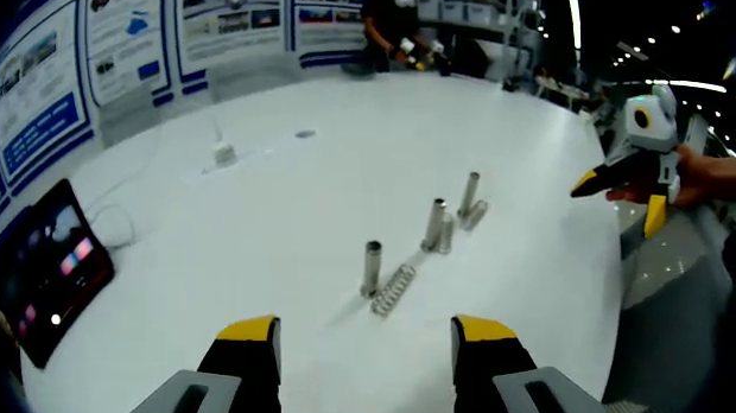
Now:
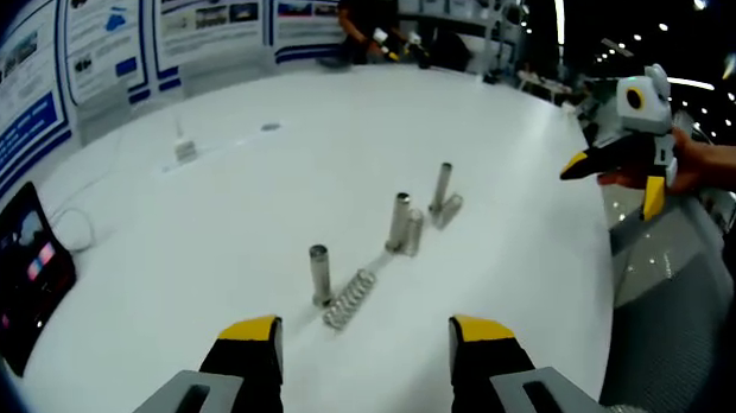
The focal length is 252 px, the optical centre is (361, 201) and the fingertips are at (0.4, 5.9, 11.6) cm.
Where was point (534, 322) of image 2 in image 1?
[548, 320]
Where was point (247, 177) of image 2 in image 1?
[288, 181]
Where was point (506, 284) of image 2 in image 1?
[525, 282]
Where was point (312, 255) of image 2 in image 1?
[368, 250]
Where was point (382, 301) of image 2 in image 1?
[421, 293]
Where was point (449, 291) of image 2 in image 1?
[476, 288]
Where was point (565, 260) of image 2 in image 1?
[579, 262]
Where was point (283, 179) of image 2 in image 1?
[322, 184]
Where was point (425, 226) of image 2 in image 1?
[455, 228]
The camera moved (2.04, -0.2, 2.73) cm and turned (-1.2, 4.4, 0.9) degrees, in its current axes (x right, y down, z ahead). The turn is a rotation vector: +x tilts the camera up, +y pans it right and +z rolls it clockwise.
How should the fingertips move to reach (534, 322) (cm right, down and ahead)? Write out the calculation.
In image 1: (548, 320)
Lens distortion: too large to triangulate
Estimated depth ≈ 15.7 cm
Right of the camera ≈ 14.6 cm
Down from the camera ≈ 10.1 cm
From the fingertips = (right, down, depth) - fingertips = (14.6, 10.1, 15.7) - (0.4, 5.9, 11.6) = (14.2, 4.2, 4.1) cm
If I closed now, would that point be between the fingertips? no
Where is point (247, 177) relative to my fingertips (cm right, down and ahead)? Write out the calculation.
In image 1: (288, 181)
Lens distortion: too large to triangulate
Estimated depth ≈ 30.5 cm
Right of the camera ≈ -14.9 cm
Down from the camera ≈ -3.2 cm
From the fingertips = (right, down, depth) - fingertips = (-14.9, -3.2, 30.5) - (0.4, 5.9, 11.6) = (-15.3, -9.1, 18.9) cm
If I closed now, would that point be between the fingertips? no
